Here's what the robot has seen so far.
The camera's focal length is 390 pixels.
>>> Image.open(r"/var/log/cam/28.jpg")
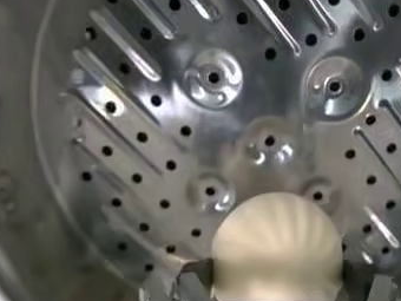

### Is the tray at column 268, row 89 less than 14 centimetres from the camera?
no

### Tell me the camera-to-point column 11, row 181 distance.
It's about 22.8 centimetres away.

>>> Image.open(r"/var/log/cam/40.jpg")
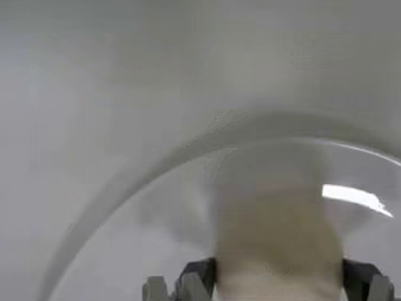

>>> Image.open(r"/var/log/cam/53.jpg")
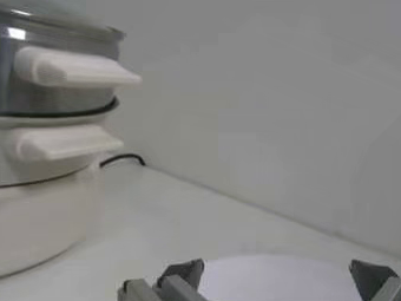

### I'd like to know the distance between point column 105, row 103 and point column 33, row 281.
Roughly 17.3 centimetres.

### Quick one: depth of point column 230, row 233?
That's 52.3 centimetres.

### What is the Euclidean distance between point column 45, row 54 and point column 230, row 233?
They're about 32.9 centimetres apart.

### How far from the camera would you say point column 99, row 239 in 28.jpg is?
The camera is 26.8 centimetres from point column 99, row 239 in 28.jpg.

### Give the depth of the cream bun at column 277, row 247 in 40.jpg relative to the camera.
Close to 24.2 centimetres.

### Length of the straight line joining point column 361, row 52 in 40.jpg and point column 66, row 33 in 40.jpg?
roughly 21.0 centimetres

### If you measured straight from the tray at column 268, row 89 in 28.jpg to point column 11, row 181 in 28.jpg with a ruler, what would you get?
Around 15.2 centimetres, point to point.

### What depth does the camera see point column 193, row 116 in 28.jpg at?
I'd say 23.9 centimetres.

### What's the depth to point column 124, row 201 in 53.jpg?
The depth is 56.1 centimetres.

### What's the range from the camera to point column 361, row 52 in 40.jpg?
27.5 centimetres or so.

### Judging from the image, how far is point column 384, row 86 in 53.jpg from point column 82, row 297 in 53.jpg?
About 45.4 centimetres apart.

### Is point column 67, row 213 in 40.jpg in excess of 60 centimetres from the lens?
no

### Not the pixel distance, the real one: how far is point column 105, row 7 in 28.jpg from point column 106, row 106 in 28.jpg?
Estimated: 5.4 centimetres.

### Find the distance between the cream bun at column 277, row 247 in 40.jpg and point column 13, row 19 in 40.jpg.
Roughly 23.7 centimetres.

